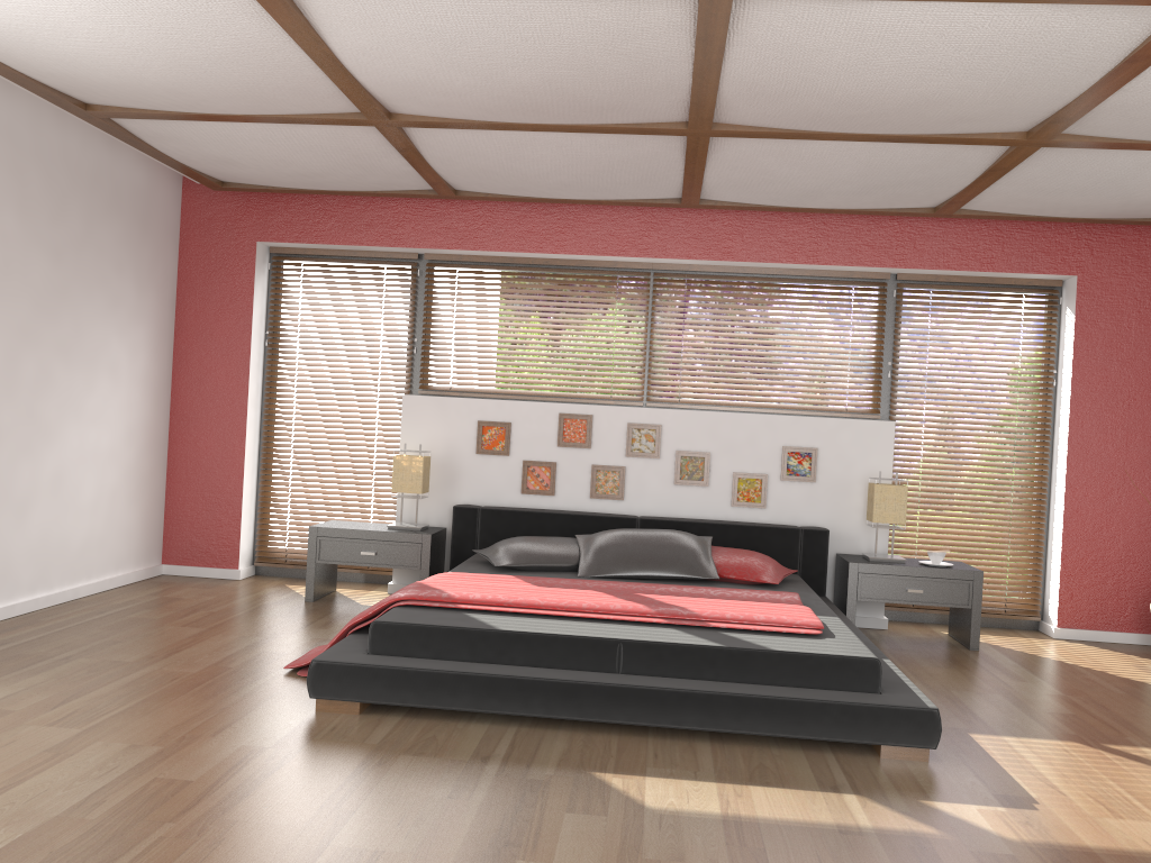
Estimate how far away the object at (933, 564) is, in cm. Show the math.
Opposite edges: (918, 562), (953, 565)
True size ≈ 19.1 cm
Apparent size = sqrt((953 - 918)^2 + (565 - 562)^2) = 35 px
Focal length ≈ 1000 px
Depth = focal length * true size / apparent size = 1000 * 19.1 / 35 = 545.7 cm
